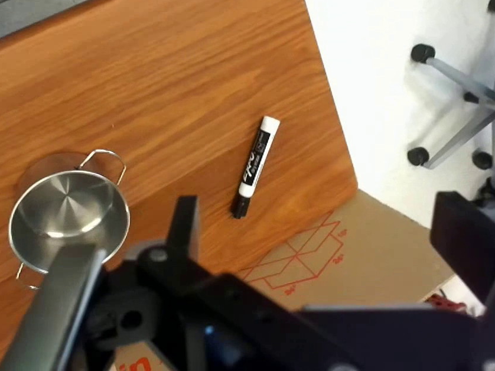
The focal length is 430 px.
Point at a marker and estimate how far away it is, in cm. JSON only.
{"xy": [255, 166], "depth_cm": 48.5}
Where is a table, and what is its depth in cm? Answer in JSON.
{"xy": [160, 88], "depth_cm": 42.8}
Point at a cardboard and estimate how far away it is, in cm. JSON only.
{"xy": [373, 255], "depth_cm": 50.0}
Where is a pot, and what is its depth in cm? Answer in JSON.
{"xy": [68, 217], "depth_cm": 42.3}
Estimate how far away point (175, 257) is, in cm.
11.3
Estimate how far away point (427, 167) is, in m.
1.556
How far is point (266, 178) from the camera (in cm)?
51.3
